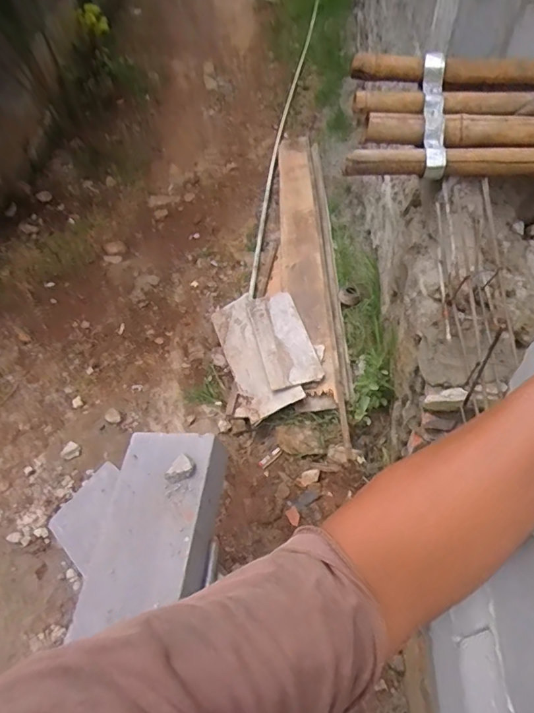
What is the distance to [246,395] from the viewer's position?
158.4cm

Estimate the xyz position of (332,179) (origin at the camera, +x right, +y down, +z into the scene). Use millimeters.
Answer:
(352, -946, 2456)

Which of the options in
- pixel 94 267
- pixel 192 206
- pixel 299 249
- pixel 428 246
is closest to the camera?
pixel 428 246

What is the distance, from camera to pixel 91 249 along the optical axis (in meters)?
2.58

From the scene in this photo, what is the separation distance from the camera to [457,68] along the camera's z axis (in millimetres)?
975

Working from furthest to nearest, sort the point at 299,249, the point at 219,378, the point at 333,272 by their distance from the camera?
the point at 299,249 → the point at 333,272 → the point at 219,378

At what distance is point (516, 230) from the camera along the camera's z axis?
1.10m

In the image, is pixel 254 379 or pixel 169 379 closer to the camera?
pixel 254 379

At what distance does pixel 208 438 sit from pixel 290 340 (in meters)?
0.79

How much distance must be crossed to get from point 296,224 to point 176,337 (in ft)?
2.75

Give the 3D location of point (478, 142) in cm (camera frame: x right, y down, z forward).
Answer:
(45.5, -45.9, 98.6)

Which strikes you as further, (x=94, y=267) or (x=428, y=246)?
(x=94, y=267)

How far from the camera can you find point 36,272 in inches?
102.00

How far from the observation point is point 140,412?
1718 millimetres

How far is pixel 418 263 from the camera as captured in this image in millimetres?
1088

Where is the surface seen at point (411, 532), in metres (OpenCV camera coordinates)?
(0.082, 0.100, 0.260)

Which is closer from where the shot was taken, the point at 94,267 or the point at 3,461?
the point at 3,461

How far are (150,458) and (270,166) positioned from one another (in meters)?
2.18

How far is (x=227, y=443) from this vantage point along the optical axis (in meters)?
1.57

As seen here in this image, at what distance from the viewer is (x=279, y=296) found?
74.46 inches

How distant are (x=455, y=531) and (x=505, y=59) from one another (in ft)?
3.53

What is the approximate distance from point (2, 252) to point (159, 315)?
1.12 meters

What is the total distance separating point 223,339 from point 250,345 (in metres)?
0.17
